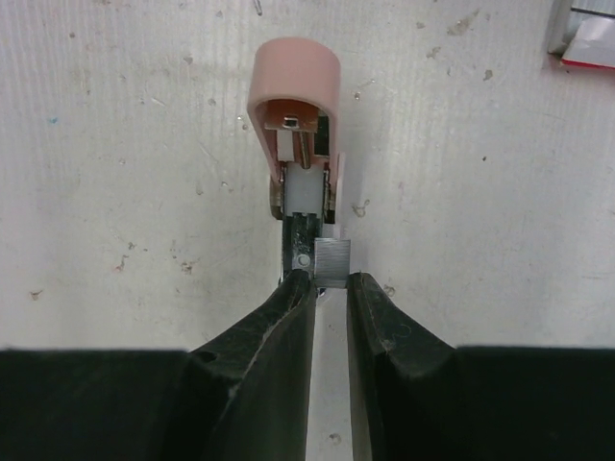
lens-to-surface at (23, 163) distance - 181 millimeters
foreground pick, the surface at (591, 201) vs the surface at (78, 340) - The surface at (591, 201)
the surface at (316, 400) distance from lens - 192 millimeters
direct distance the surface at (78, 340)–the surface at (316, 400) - 112 millimeters
